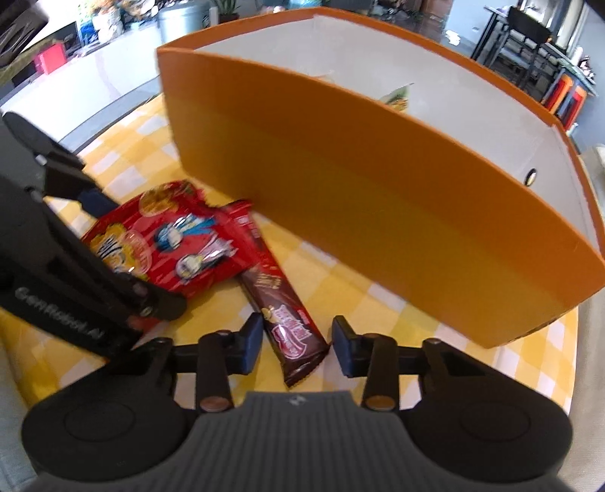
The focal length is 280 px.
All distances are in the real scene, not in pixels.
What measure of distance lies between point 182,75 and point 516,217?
0.595 ft

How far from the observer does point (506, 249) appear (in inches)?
3.92

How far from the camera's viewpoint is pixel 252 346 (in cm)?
10.3

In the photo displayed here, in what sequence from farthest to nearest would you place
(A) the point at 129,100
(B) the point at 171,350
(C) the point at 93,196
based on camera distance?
(A) the point at 129,100, (C) the point at 93,196, (B) the point at 171,350

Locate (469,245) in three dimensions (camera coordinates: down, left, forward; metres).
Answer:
(-0.004, -0.076, 0.111)

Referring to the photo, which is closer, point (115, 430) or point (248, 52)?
point (115, 430)

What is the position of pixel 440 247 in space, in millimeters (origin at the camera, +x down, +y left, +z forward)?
(-4, -67, 123)

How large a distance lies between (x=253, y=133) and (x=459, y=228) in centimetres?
11.1

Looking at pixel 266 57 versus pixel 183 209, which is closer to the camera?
pixel 183 209

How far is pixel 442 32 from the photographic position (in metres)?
2.745

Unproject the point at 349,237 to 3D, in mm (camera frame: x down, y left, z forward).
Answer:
(-10, -28, 156)

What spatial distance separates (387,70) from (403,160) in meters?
0.224

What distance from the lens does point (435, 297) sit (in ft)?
0.491

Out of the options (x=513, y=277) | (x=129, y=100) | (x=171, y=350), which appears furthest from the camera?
(x=129, y=100)

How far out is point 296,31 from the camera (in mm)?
249

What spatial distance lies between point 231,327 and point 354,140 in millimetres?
117

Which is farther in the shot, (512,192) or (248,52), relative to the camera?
(248,52)

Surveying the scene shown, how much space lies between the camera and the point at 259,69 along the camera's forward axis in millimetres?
105

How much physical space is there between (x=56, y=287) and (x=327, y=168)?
122 mm

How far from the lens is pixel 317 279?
6.95 inches

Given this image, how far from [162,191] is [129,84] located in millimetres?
1433

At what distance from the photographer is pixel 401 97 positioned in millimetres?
156

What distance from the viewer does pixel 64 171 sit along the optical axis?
0.401 feet
